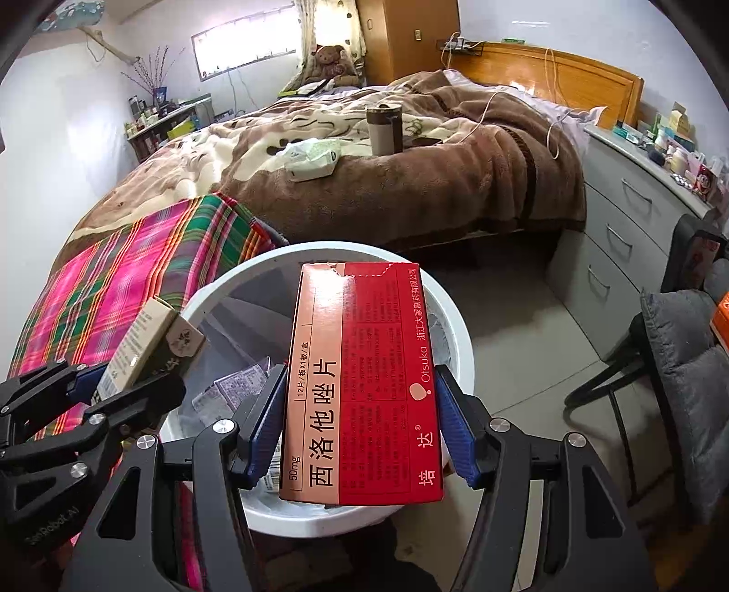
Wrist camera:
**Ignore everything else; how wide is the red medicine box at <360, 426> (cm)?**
5.6 cm

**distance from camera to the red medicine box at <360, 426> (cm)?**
9.4 cm

